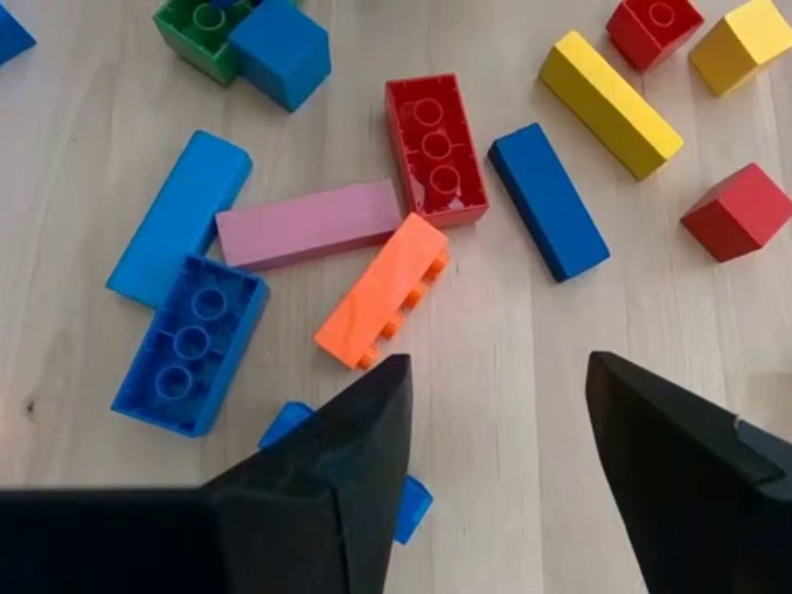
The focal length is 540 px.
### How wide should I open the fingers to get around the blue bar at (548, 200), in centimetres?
2.8 cm or so.

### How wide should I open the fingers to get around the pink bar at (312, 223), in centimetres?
2.6 cm or so.

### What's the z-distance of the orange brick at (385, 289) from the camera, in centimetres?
Depth: 20.6 cm.

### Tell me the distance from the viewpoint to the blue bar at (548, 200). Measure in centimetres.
That's 24.3 cm.

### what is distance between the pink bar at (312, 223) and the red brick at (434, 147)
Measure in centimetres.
Around 6.3 cm, point to point.

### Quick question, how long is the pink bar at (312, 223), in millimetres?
Around 75 mm long.

